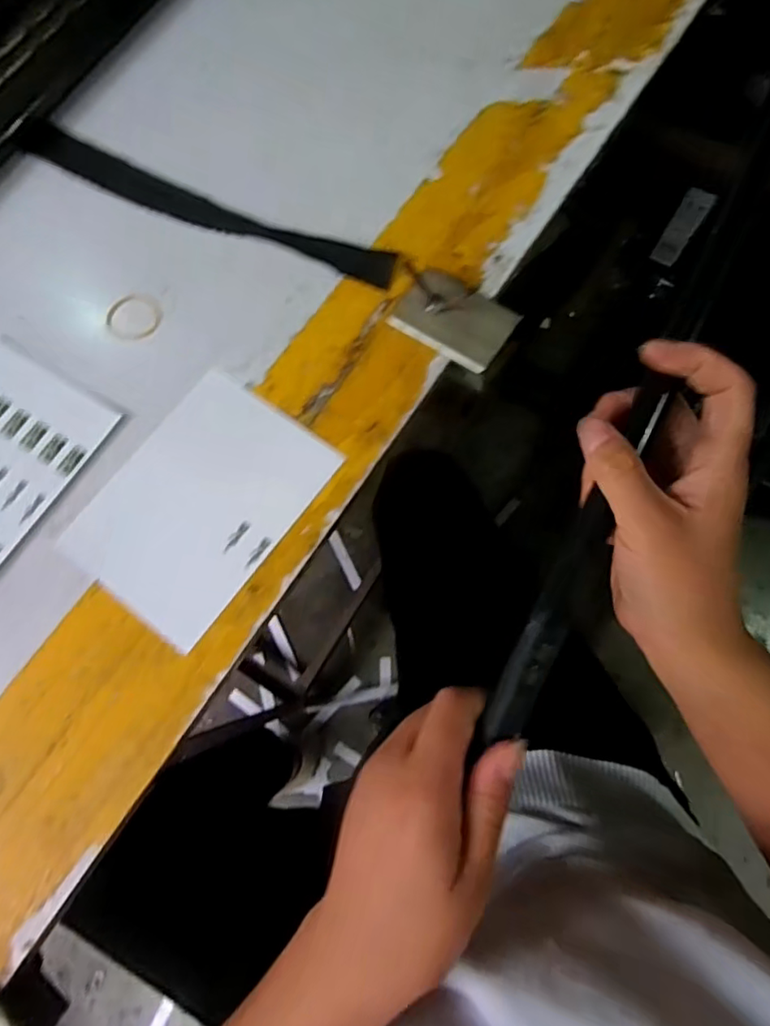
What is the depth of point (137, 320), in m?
0.430
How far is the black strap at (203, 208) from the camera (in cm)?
45.7
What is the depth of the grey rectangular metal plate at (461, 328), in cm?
42.0
